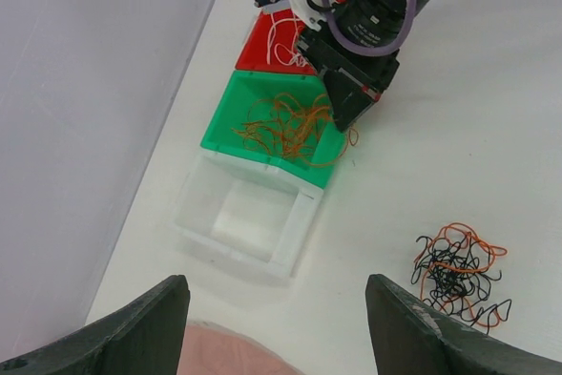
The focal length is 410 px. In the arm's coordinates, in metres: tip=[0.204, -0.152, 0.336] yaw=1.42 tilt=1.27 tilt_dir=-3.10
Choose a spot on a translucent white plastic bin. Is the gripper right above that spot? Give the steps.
Translucent white plastic bin: pixel (245, 210)
Spot straight below the gripper: (448, 341)
Error right in the image ≈ -0.250 m
Error up in the image ≈ 0.193 m
Image right, in the arm's axes = (cos(yaw), sin(yaw)) = (cos(1.42), sin(1.42)) = (0.150, 0.989)
Image up, in the arm's axes = (-sin(yaw), cos(yaw)) = (-0.989, 0.150)
Move = error right * image right + error up * image up = -0.250 * (0.150, 0.989) + 0.193 * (-0.989, 0.150) = (-0.228, -0.218) m
Target = tip + move = (0.204, -0.152) + (-0.228, -0.218) = (-0.024, -0.370) m
Length of the move = sqrt((-0.228)^2 + (-0.218)^2) = 0.315 m
Lined up (within 0.02 m)? 0.315 >= 0.02, so no
